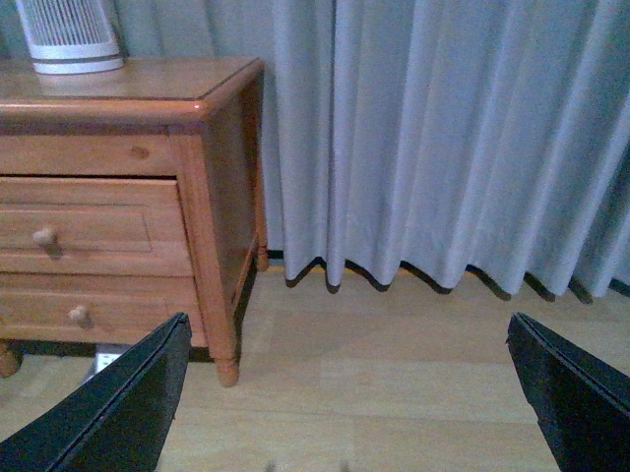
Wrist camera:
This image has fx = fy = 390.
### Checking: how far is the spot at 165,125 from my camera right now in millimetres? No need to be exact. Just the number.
418

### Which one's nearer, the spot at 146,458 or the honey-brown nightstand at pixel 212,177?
spot at 146,458

